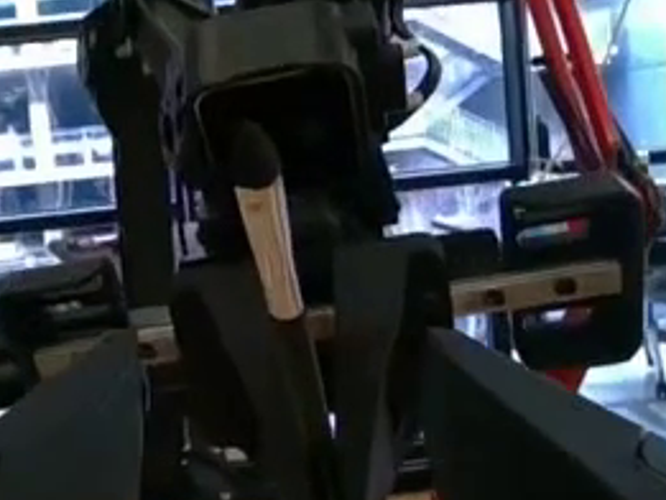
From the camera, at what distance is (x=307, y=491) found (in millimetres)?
179

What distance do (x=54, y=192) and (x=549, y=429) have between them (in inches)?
143.35

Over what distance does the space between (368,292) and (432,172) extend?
364.4 cm

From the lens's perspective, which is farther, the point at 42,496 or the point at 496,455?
the point at 496,455

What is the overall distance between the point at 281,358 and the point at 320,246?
4.8 cm

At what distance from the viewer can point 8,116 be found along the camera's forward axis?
341.9cm

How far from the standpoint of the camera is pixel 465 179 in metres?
3.847

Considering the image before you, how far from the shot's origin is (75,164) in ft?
11.474

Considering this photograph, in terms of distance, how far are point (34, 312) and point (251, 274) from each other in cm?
7.0

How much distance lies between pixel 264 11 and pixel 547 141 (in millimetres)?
3765

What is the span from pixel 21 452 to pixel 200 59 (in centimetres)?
17.5

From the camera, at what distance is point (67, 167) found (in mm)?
3491

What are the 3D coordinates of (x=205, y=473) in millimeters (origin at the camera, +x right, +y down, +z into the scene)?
(-113, 195, 723)

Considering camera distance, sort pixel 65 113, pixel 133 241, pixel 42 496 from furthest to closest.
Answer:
pixel 65 113, pixel 133 241, pixel 42 496

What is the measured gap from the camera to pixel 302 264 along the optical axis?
0.243m

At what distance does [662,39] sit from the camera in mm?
3866

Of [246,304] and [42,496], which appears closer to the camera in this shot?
[42,496]

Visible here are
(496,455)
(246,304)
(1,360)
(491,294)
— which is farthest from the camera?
(1,360)

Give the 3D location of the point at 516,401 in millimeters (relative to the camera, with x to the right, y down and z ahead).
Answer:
(18, 15, 85)

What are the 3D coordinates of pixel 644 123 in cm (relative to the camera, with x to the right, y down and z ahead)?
(136.3, -56.9, 388.6)

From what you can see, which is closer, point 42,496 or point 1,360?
point 42,496

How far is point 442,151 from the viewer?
382.3 cm

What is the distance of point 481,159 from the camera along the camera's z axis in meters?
3.846
